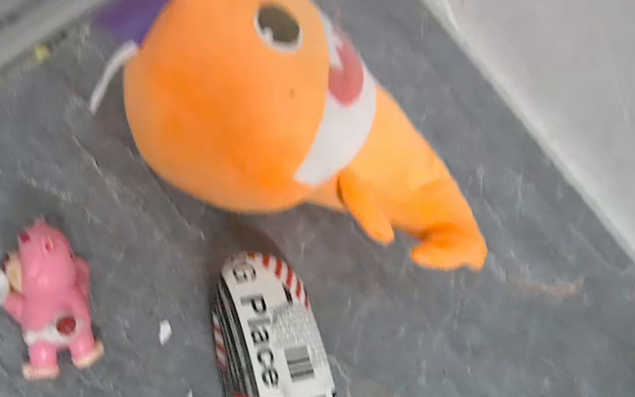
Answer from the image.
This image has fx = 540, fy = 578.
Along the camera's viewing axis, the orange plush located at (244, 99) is 229 mm out.
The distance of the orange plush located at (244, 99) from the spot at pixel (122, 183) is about 93 mm.
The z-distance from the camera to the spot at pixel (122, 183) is 280 mm.
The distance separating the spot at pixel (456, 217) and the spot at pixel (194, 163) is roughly 159 mm.
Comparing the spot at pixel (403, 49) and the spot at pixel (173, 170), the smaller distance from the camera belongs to the spot at pixel (173, 170).
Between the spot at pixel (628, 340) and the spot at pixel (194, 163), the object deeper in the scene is the spot at pixel (628, 340).
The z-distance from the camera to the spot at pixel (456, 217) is 336 mm.
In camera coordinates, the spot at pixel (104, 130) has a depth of 285 mm.
